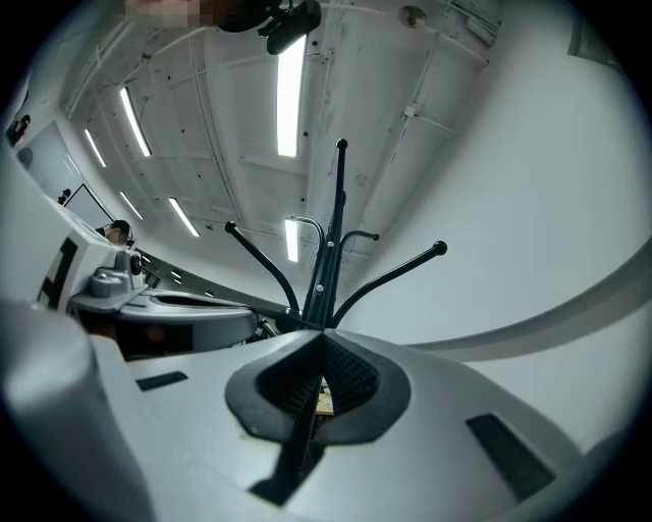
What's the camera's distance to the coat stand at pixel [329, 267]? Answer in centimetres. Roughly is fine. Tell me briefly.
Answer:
Roughly 27 centimetres from the viewpoint.
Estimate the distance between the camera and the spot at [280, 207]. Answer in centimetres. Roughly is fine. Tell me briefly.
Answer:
272 centimetres, roughly.
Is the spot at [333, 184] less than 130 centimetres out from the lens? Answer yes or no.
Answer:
No
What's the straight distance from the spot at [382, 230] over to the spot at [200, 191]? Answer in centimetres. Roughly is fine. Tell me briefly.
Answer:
They're about 393 centimetres apart.
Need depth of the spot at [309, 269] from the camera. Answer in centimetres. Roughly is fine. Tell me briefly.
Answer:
It's 396 centimetres away.
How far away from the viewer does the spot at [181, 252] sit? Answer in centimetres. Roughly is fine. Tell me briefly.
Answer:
Approximately 361 centimetres.
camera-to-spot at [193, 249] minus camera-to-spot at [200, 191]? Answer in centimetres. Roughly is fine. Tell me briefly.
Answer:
91 centimetres more distance.
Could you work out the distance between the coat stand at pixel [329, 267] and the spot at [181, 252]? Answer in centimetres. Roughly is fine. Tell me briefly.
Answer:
Close to 544 centimetres.
